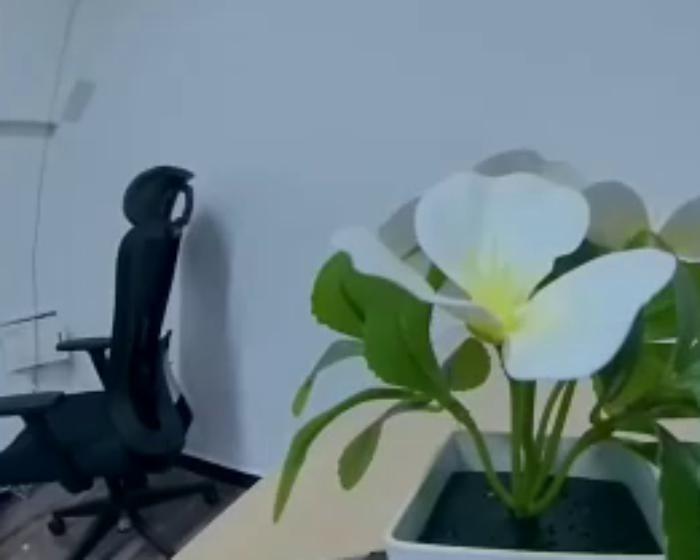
[request] depth from camera for the spot at column 242, row 194
Measure in m.
[reply] 1.38
[request] farther from camera: the spot at column 253, row 226 or the spot at column 674, row 9?
[reply] spot at column 253, row 226
[request] which is nearer, the spot at column 400, row 180 or the spot at column 213, row 483
[reply] spot at column 400, row 180
[request] The spot at column 610, row 113 vs the spot at column 191, row 167, which is nearer the lens?
[reply] spot at column 610, row 113
